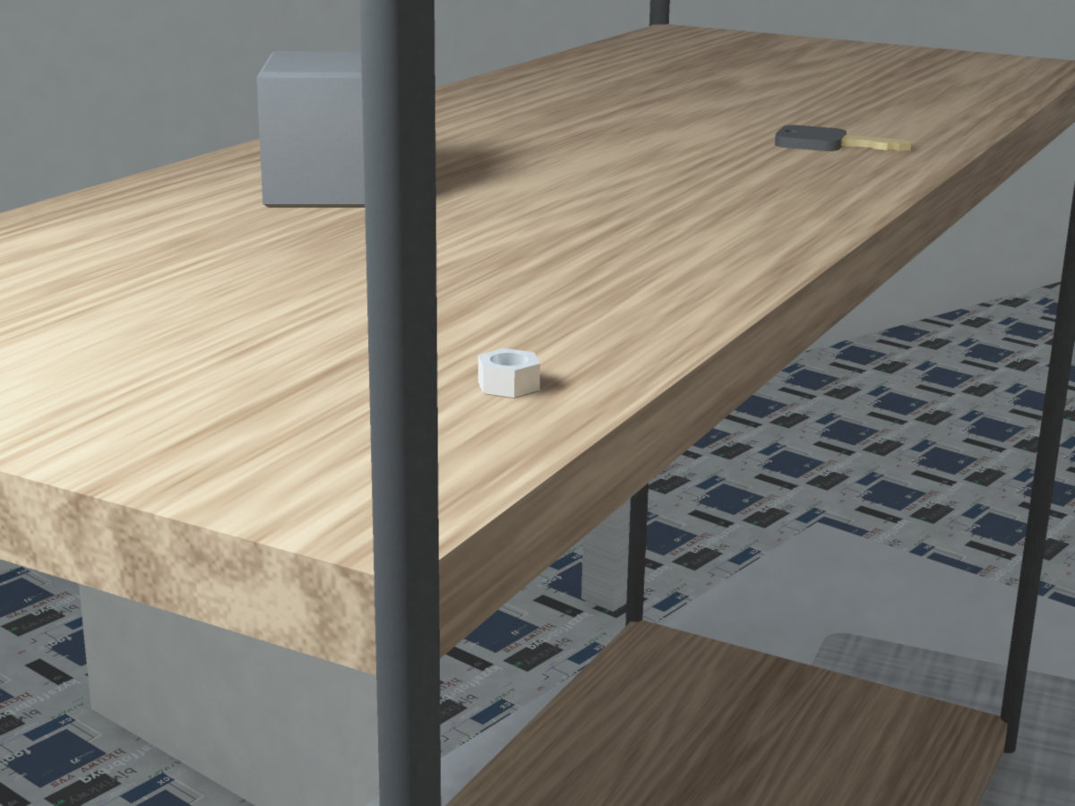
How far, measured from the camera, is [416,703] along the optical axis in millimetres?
207

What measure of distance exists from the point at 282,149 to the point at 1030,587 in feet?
1.387

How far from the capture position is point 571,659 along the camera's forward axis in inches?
100.94

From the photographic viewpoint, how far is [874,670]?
2.519 feet

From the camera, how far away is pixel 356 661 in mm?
214

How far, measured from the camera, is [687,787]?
651 millimetres

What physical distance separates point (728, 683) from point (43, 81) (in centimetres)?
217.2

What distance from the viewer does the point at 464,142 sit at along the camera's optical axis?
452 millimetres

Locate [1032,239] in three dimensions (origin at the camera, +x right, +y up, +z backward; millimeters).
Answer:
(1357, 448, -4409)

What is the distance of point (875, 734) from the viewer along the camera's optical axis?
689mm

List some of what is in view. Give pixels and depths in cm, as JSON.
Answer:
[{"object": "nut", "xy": [509, 372], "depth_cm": 26.5}, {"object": "cube", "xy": [311, 130], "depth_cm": 37.4}]

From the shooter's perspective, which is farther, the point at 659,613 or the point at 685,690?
the point at 659,613

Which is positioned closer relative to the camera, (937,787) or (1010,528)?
(937,787)

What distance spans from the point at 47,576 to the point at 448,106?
2.475 metres

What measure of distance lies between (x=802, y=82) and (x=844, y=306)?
0.213m

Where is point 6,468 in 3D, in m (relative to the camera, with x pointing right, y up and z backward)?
(-0.078, -0.010, -0.237)

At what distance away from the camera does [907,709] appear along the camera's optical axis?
0.708 meters

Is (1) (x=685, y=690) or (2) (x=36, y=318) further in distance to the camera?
(1) (x=685, y=690)
